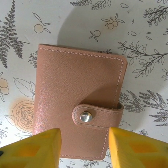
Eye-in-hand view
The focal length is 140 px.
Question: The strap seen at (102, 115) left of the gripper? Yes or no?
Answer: no

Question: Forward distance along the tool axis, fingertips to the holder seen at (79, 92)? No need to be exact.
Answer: 3 cm

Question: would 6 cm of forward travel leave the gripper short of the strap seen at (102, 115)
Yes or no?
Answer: no

